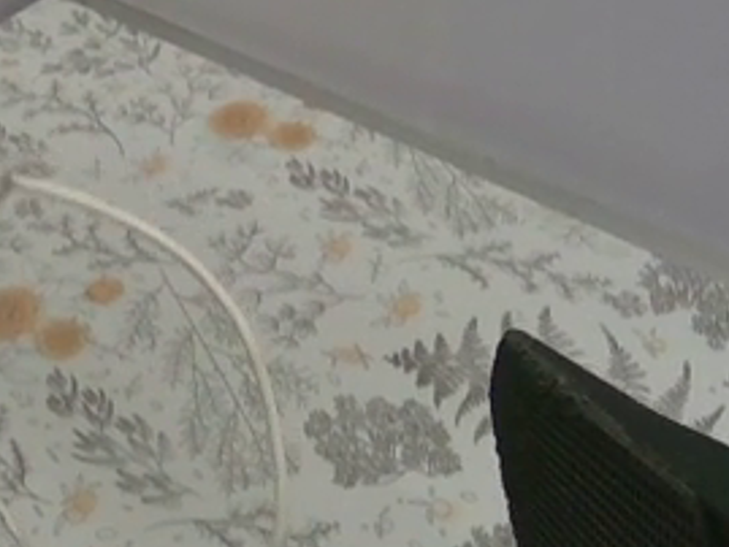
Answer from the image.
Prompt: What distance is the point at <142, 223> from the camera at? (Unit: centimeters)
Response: Approximately 61.3 centimeters

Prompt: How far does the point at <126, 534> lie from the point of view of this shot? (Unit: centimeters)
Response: Approximately 48.0 centimeters

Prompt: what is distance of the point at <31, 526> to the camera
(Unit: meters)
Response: Approximately 0.484 meters

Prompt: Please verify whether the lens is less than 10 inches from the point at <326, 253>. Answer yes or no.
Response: No

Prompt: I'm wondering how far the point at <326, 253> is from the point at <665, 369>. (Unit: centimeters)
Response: Approximately 18.6 centimeters

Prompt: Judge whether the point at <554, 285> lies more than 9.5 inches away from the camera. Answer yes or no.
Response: Yes

